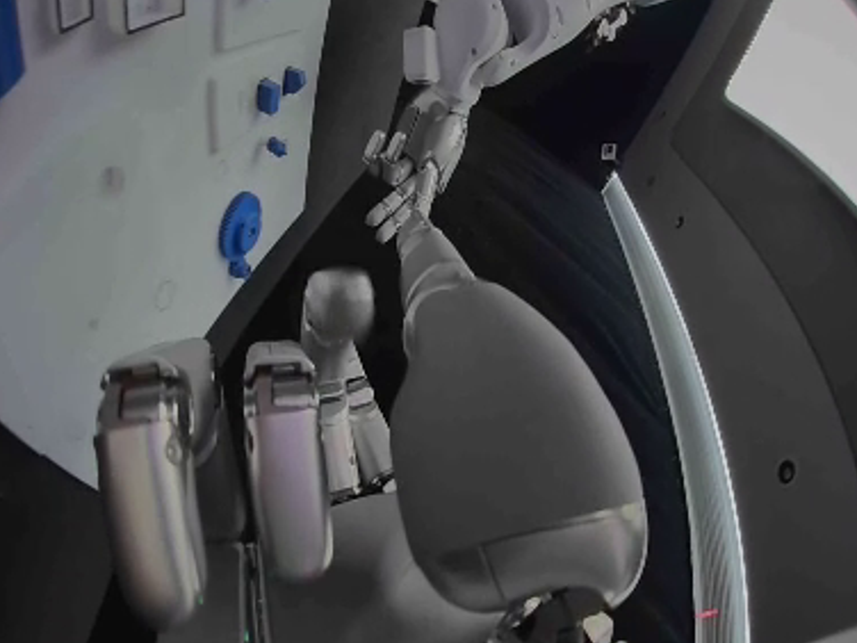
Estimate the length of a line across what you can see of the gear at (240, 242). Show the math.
Physical size ~ 7.9 cm
Opposite edges: (240, 194), (240, 279)
Apparent size = 279 - 194 = 85 px
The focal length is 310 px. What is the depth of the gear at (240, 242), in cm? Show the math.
Distance = focal length * physical size / apparent size = 310 * 7.9 / 85 = 28.8 cm
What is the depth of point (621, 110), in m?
2.257
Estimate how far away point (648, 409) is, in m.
1.160
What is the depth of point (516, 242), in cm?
133.4
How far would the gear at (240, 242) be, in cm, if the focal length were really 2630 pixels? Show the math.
Distance = focal length * physical size / apparent size = 2630 * 7.9 / 85 = 244.4 cm
